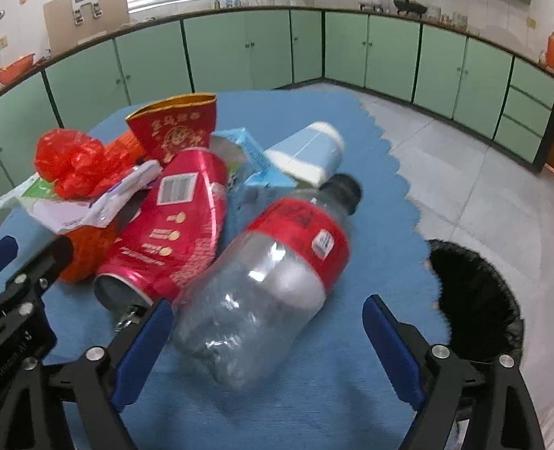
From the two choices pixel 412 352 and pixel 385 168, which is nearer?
pixel 412 352

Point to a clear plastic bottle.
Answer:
(268, 277)

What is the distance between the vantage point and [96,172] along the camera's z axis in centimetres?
18.1

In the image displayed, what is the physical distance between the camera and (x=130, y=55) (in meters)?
1.102

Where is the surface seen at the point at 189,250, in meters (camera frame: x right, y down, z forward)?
(-0.060, 0.018, 0.172)

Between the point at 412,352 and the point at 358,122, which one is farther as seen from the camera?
the point at 358,122

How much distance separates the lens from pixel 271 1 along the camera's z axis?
187.1 centimetres

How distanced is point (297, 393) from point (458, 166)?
156.7 cm

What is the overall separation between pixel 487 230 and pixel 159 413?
1257 millimetres

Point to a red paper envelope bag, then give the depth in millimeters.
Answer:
(178, 127), 256 millimeters

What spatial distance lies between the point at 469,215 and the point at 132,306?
125.4 centimetres

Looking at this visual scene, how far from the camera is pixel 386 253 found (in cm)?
18.6

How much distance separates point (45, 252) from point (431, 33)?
225.4 cm

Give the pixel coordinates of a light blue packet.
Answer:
(247, 149)

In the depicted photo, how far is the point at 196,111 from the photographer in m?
0.248

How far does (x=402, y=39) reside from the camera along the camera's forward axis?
4.904 feet

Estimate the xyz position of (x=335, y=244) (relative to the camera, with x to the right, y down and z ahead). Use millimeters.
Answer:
(31, 10, 135)

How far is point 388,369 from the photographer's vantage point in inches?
3.18

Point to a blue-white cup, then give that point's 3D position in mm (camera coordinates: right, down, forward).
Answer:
(311,149), at (31, -67, 225)

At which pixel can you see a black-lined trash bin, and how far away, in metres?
(477,298), 0.420 metres

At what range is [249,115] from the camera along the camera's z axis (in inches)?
15.27

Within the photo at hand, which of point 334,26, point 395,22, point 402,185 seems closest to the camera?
point 402,185
